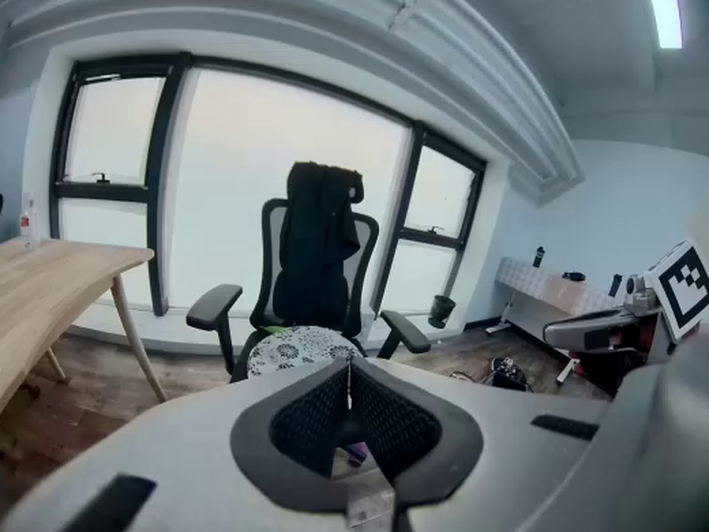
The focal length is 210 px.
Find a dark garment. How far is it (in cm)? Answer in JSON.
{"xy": [318, 233], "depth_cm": 85.0}
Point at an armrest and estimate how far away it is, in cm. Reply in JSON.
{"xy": [406, 333], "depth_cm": 58.3}
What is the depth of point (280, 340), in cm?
73.8
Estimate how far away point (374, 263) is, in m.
1.641
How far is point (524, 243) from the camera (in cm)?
193.1
